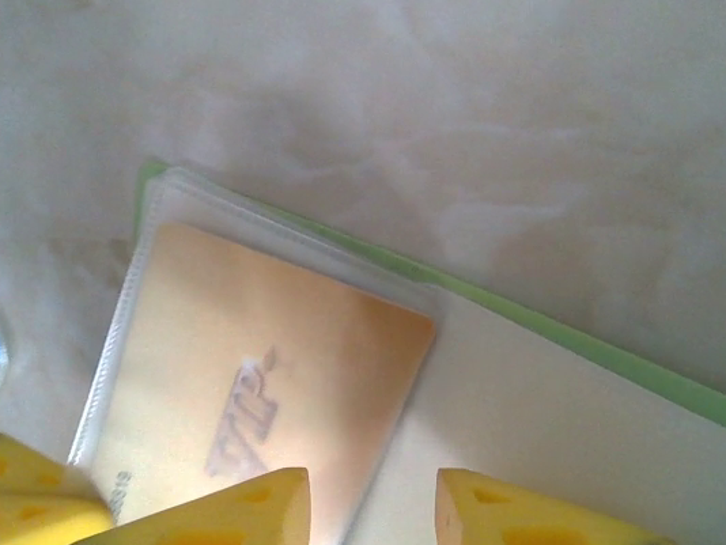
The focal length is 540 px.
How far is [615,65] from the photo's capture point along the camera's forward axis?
81 millimetres

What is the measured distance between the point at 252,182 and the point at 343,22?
0.133ft

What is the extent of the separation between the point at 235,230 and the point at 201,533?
7.7 cm

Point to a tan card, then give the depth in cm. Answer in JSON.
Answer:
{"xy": [276, 370], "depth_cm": 12.2}

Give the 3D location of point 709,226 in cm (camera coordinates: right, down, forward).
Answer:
(5.1, -0.7, 7.7)

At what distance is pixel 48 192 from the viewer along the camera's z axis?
6.94 inches

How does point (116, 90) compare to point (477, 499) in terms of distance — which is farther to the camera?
point (116, 90)

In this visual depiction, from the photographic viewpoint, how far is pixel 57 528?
0.333ft

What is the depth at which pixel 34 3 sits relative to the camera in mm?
164

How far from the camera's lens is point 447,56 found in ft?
0.313

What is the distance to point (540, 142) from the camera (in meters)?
0.089

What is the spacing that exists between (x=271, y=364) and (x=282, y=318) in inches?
0.44

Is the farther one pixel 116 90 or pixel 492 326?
pixel 116 90

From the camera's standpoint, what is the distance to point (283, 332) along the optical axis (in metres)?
0.121

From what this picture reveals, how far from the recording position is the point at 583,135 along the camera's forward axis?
0.085m

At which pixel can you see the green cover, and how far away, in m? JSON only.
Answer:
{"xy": [698, 397], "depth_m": 0.080}

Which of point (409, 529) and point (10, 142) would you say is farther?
point (10, 142)

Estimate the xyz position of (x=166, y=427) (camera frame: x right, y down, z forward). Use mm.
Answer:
(-53, 42, 143)

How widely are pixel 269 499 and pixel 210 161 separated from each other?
0.086m
